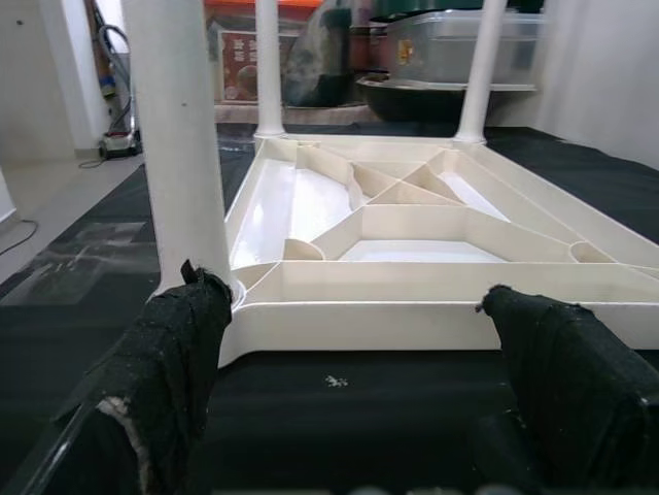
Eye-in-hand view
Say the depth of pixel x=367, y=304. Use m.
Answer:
0.232
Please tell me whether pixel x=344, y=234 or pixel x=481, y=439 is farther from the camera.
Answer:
pixel x=344, y=234
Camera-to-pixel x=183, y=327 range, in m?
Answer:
0.077
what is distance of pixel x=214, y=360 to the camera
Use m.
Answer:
0.092
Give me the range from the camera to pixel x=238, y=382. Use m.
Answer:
0.231
